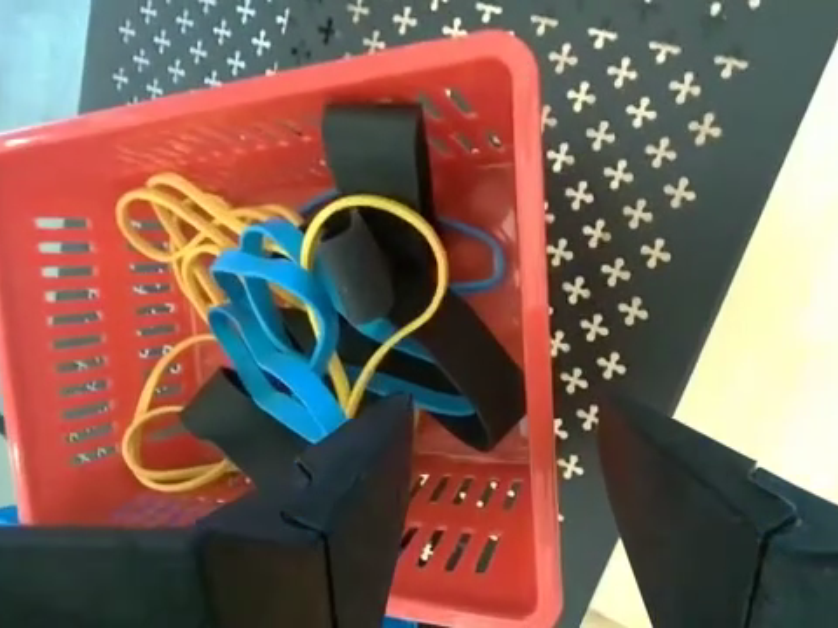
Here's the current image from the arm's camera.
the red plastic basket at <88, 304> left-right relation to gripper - left
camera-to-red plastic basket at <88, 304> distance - 16 cm
